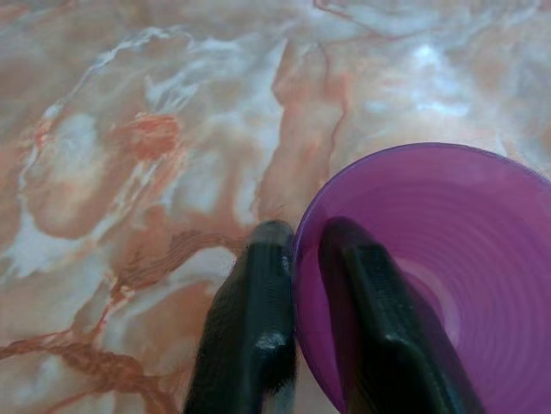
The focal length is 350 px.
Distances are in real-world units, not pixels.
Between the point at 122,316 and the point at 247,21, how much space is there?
0.766 feet

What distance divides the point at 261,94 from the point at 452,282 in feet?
0.54

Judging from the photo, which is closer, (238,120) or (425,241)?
(425,241)

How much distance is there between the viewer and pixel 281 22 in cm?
27.1

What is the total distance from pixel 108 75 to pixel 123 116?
0.163ft

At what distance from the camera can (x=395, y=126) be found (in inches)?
8.11

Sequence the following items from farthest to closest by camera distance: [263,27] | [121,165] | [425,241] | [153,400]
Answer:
[263,27] > [121,165] > [153,400] > [425,241]

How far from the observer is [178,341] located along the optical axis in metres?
0.16

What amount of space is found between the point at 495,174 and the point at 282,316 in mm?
85

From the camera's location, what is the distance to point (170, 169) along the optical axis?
0.685ft

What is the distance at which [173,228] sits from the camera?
18.8 centimetres

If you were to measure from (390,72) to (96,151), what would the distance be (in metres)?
0.20

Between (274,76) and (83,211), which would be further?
(274,76)

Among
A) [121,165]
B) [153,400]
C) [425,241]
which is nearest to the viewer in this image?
[425,241]

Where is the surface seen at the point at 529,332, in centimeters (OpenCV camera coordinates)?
(8.0, 4.0, 10.9)

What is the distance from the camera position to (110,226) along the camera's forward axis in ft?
0.64

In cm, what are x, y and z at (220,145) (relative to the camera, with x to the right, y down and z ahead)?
(-3.4, -3.6, 21.3)

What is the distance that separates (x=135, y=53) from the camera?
0.894 feet

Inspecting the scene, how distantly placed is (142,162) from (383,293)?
0.19 meters

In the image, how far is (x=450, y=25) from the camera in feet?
0.82

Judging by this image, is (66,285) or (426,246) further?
(66,285)

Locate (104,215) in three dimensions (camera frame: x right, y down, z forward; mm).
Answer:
(-97, 6, 198)

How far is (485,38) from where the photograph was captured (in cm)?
23.9
